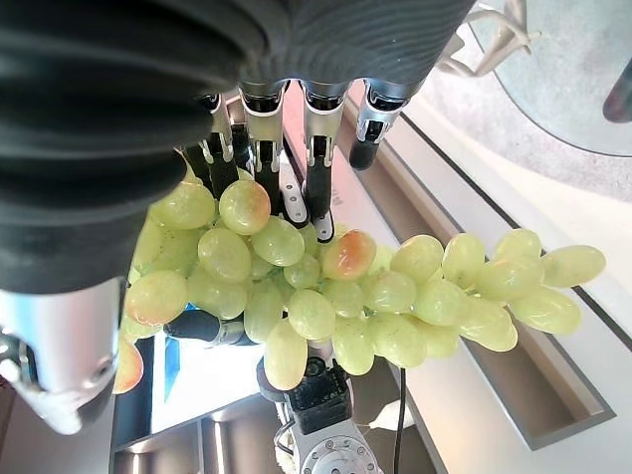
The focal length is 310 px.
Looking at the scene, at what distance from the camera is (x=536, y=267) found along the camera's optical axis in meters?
0.164

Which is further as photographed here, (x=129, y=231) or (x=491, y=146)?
(x=491, y=146)

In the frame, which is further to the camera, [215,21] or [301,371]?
[301,371]

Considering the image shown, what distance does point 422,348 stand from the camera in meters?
0.169

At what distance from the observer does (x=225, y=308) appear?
137 millimetres

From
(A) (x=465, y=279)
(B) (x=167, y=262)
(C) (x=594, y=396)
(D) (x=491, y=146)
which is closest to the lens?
(B) (x=167, y=262)

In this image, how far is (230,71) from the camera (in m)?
0.062

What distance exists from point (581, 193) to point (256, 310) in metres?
1.335

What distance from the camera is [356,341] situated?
0.546 ft

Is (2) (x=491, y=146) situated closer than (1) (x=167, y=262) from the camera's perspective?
No

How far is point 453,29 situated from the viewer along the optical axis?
0.077 m

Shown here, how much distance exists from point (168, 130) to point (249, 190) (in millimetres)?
75

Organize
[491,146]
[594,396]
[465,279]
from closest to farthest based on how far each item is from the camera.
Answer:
[465,279] → [594,396] → [491,146]

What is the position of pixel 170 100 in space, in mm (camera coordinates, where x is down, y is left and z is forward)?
(-23, 25, 54)

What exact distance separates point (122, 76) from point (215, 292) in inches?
4.07

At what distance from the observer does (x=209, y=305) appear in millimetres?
135

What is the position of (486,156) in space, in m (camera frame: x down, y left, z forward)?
(-0.360, -0.768, 1.496)

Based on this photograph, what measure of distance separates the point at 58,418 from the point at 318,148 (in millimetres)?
134

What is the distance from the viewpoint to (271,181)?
0.156 metres

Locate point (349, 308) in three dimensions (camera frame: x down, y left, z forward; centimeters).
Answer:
(3.6, -1.7, 15.9)

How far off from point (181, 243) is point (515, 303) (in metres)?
0.169

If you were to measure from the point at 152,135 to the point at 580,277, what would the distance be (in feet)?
0.640

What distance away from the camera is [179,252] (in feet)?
0.462
